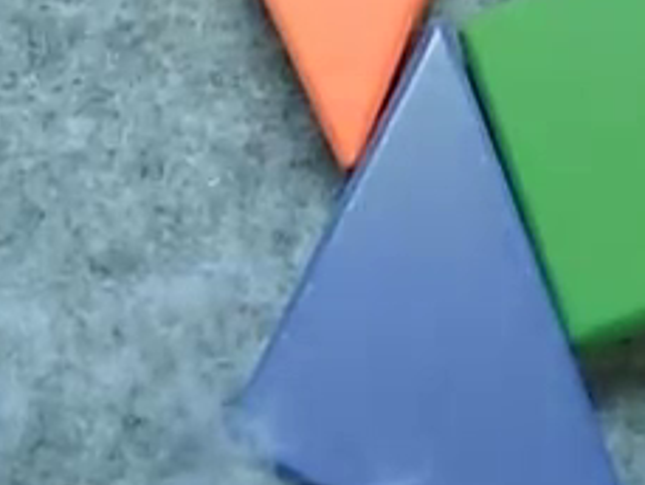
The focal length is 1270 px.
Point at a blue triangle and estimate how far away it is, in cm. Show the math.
Location: (418, 390)
Edge pixels: (262, 451), (565, 338)
Size in the image = √((565 - 262)² + (451 - 338)²) = 323 px
Physical size ≈ 3.1 cm
Depth = focal length × physical size / size in the image = 1270 × 3.1 / 323 = 12.2 cm
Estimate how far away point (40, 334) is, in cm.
13.5
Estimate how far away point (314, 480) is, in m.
0.120
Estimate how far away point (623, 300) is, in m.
0.117
